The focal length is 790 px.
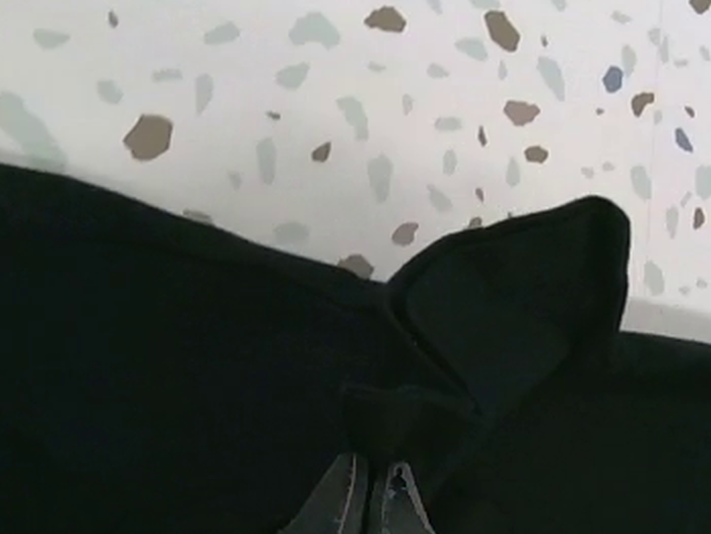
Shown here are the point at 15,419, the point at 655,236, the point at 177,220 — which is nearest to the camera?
the point at 15,419

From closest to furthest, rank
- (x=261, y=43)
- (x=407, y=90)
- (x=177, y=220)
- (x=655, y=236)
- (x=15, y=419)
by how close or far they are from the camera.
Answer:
1. (x=15, y=419)
2. (x=177, y=220)
3. (x=261, y=43)
4. (x=407, y=90)
5. (x=655, y=236)

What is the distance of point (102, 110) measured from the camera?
0.29 metres

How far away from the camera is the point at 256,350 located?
288 mm

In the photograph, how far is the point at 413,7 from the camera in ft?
1.15

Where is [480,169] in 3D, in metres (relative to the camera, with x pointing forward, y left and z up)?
(0.357, -0.056, 0.043)

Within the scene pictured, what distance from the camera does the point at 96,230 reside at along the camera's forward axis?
10.61 inches

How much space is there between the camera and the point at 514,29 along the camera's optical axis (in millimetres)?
376

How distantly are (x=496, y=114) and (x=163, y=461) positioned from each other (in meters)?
0.21

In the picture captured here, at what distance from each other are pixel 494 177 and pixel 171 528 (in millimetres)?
203

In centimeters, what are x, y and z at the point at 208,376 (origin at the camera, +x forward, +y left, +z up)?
(28.1, 5.1, -3.9)

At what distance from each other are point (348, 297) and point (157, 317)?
72 millimetres

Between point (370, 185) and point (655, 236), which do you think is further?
point (655, 236)

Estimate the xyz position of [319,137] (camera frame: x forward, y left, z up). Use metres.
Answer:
(0.323, 0.014, 0.051)

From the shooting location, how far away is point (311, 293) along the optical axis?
29.9 centimetres

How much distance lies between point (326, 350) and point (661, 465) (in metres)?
0.19

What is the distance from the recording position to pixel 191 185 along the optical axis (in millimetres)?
297

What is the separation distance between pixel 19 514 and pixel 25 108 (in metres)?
0.13

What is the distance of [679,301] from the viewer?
408mm

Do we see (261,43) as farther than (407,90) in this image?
No

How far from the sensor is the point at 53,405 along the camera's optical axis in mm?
260

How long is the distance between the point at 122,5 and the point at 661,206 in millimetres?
274
